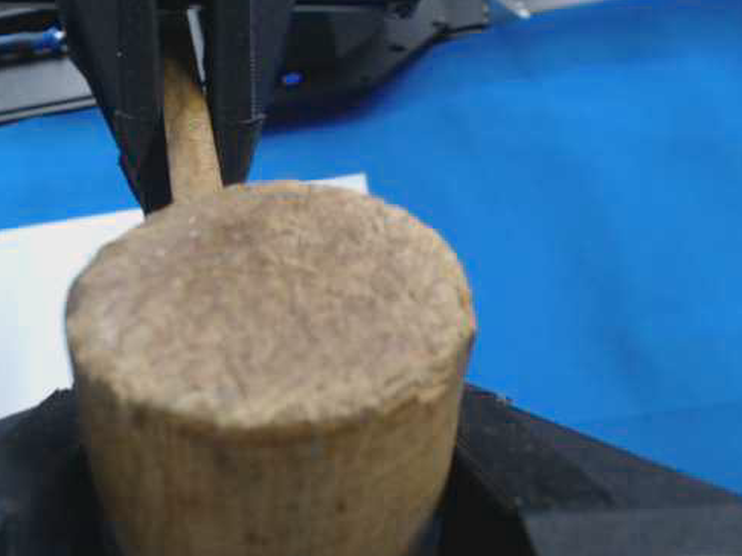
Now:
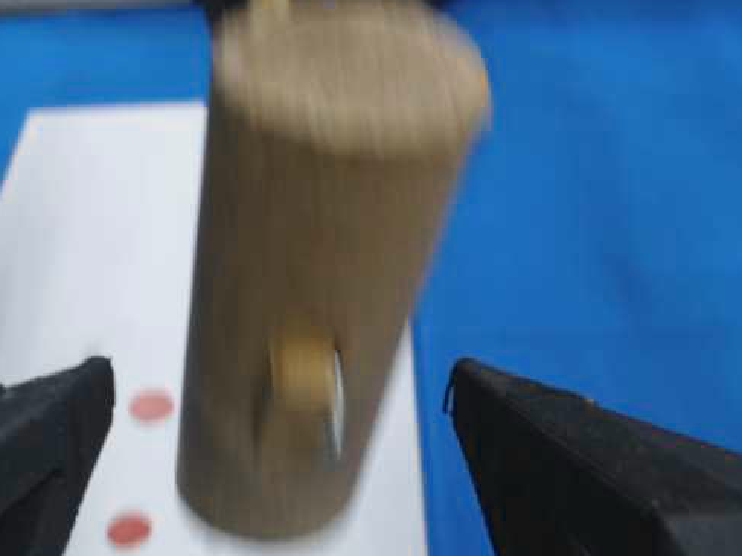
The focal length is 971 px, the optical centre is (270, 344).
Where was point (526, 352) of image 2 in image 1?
hidden
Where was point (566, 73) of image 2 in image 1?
[540, 138]
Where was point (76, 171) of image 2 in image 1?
[43, 290]
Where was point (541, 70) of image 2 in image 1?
[514, 137]
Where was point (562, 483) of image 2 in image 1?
on the gripper
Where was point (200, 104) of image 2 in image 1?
hidden
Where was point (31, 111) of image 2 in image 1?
out of view
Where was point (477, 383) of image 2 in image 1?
on the gripper
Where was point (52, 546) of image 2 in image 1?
on the gripper
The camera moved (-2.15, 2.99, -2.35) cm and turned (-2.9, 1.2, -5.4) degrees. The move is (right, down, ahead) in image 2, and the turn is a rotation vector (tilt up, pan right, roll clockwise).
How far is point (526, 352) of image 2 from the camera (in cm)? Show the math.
Match in image 1: hidden, so can't triangulate
Depth by eye ≈ 43.5 cm
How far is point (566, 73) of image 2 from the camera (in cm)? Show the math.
Match in image 1: (540, 138)
Lens distortion: small
Without the rotation = (540, 138) rotated by (2.9, -1.2, 5.4) degrees = (542, 113)
Shift in y = 113 - 73 = 40 px
Pixels from centre = 113 - 344 = -231 px
Depth = (focal length * move down - pixels from centre * move ahead) / shift = (971 * 2.99 - (-231) * (-2.35)) / 40 = (2903.29 - 542.85) / 40 = 2360.44 / 40 = 59.0 cm
